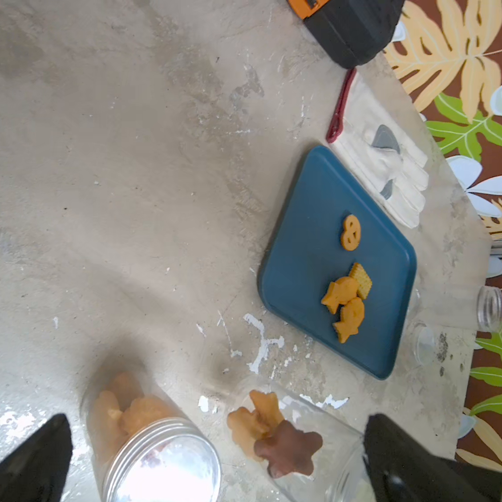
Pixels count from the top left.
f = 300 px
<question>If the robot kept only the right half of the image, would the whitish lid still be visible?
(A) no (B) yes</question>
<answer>A</answer>
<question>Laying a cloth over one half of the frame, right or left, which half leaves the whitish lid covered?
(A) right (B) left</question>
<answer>B</answer>
